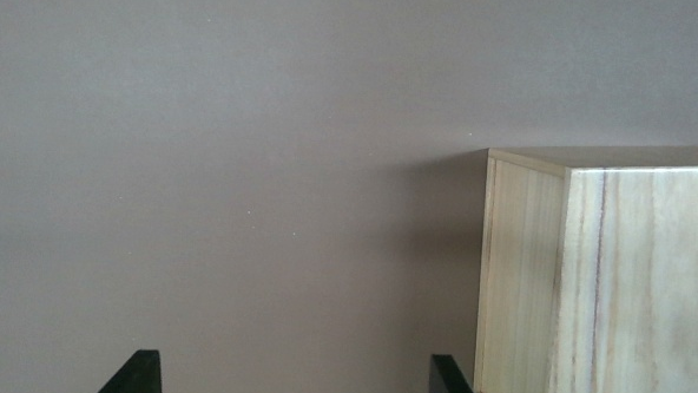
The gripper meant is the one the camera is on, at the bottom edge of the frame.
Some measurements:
what's the forward distance to the wooden box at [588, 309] from the fingertips along the gripper's axis
(Unit: inches) Round it. -> ~9 inches.
How big is the sideways gap from the hand to the wooden box, and which way in inches? Round it. -> Right: 9 inches.
